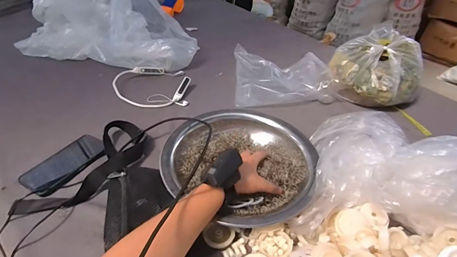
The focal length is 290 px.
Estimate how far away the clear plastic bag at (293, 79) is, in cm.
88.1
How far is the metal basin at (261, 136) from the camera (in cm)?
56.9
